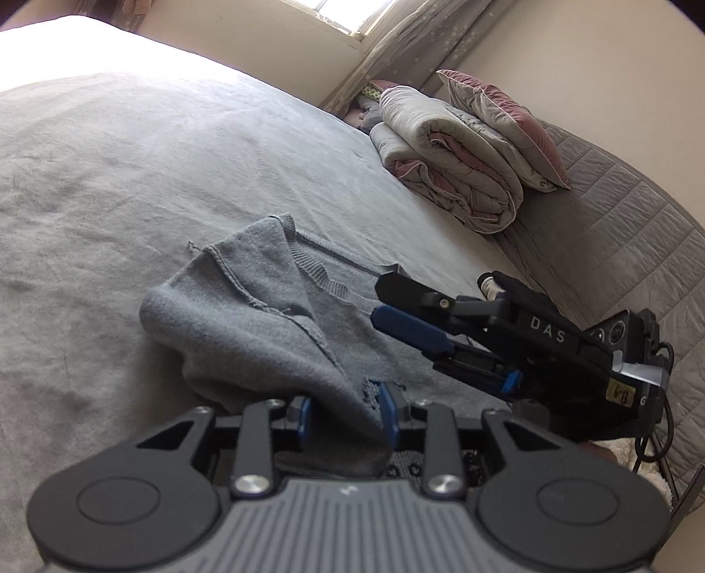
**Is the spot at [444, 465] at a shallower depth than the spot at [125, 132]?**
Yes.

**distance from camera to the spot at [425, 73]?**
1.859 m.

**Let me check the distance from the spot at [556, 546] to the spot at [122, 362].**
0.179 m.

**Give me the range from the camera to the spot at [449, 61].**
1.785 m.

